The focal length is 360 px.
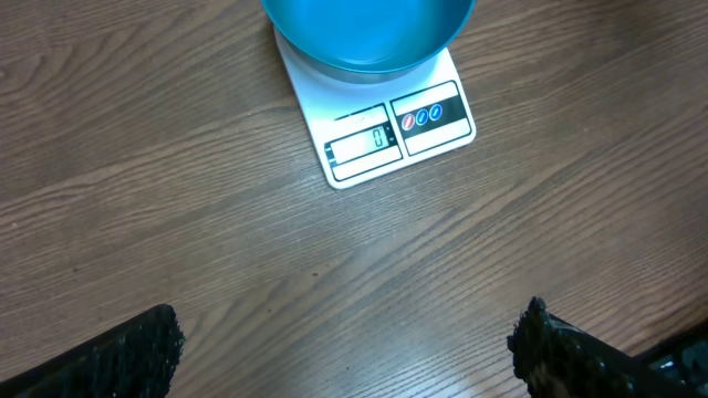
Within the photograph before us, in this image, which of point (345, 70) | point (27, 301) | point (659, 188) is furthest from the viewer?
point (659, 188)

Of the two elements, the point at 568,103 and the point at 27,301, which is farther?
the point at 568,103

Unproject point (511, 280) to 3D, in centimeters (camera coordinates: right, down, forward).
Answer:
(15.4, 7.9, 35.2)

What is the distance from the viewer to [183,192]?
336mm

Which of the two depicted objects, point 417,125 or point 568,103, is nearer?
point 417,125

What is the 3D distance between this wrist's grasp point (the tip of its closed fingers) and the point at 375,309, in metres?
0.25

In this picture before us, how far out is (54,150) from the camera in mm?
330

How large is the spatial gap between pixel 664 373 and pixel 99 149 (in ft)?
1.90

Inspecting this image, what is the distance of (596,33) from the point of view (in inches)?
15.12

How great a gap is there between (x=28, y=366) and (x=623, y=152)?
23.78 inches

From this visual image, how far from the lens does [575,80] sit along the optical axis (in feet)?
1.24

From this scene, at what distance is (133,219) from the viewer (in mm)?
330

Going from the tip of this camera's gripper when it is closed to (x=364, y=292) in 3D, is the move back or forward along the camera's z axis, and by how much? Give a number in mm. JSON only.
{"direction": "forward", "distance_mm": 245}

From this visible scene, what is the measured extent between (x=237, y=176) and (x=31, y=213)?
0.613 ft

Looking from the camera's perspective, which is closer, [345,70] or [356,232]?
[345,70]

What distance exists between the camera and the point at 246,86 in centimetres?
35.0

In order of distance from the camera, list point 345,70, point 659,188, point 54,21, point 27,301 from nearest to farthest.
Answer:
point 345,70 < point 27,301 < point 54,21 < point 659,188

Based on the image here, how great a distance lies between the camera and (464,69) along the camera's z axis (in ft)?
1.21

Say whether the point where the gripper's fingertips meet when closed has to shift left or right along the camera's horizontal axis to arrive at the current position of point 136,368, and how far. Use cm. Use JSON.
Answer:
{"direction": "left", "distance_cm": 4.8}

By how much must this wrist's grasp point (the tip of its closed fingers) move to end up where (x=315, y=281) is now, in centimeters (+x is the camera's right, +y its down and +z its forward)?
(-3.6, 4.3, 24.2)

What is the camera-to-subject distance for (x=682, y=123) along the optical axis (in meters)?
0.38

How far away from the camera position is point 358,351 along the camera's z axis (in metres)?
0.33

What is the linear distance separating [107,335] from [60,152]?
347 mm

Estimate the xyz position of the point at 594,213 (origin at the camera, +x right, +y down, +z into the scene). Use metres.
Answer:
(0.245, 0.014, 0.365)

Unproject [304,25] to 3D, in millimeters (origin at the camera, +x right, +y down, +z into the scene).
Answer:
(-45, -154, 316)

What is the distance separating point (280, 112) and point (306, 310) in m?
0.19

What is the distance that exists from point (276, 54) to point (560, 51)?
29.8 cm
